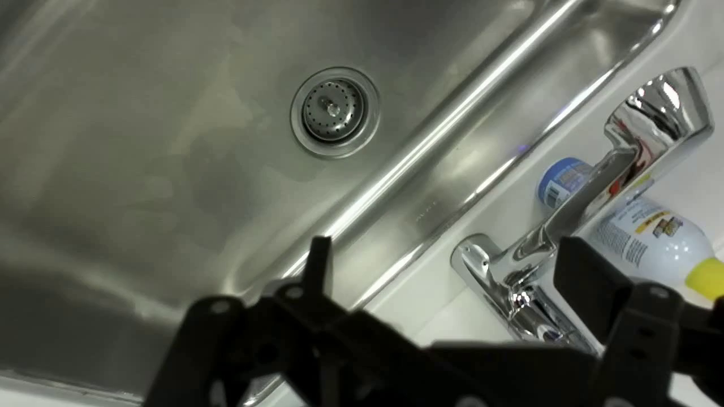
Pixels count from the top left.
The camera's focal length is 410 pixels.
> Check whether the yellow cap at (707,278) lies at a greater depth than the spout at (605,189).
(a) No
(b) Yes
b
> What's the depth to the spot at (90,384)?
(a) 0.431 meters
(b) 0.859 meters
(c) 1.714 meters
a
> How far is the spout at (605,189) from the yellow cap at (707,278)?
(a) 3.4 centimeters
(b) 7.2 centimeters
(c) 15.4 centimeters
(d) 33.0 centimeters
c
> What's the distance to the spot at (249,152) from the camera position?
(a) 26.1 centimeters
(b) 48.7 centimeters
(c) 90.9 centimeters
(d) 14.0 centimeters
b
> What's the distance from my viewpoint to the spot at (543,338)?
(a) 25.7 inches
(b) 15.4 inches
b
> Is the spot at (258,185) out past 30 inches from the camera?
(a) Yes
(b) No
b
